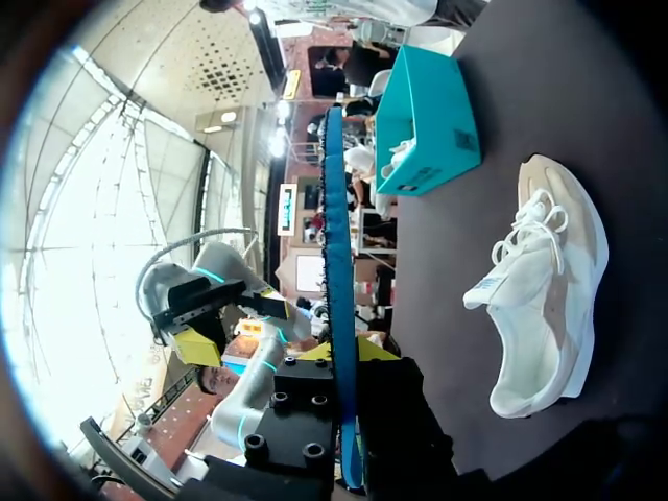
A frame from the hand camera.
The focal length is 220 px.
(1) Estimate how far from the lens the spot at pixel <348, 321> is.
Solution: 7.0 centimetres
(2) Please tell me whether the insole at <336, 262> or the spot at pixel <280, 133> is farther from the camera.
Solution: the spot at pixel <280, 133>
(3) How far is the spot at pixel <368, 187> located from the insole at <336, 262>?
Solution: 294.4 centimetres
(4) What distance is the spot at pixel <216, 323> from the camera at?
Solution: 21.7 centimetres
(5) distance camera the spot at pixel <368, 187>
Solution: 285.2 centimetres
